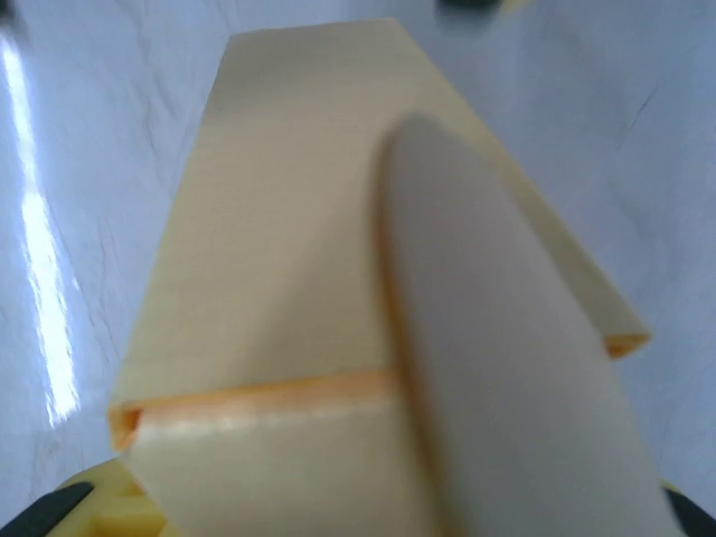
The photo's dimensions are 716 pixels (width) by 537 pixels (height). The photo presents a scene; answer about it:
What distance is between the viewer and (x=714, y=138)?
0.795 feet

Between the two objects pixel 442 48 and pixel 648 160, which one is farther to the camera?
pixel 648 160

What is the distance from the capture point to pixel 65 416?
0.198 m

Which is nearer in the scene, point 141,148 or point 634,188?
point 141,148

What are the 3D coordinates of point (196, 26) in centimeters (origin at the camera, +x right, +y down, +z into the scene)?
(-6.8, -10.7, 19.1)

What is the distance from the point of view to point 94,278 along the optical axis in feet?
0.636

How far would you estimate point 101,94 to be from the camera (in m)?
0.187

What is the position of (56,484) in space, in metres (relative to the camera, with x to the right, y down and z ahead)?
(-0.136, 0.099, 0.200)

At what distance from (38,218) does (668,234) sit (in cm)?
31.7

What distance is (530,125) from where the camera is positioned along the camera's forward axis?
22.3 cm

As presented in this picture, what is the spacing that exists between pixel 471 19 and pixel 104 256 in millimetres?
205

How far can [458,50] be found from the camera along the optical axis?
212mm

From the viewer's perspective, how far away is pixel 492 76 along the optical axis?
0.711 ft

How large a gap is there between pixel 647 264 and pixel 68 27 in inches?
12.05

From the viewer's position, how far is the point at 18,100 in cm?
18.2

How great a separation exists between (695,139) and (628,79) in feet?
0.174

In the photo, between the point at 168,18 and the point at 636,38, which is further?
the point at 636,38
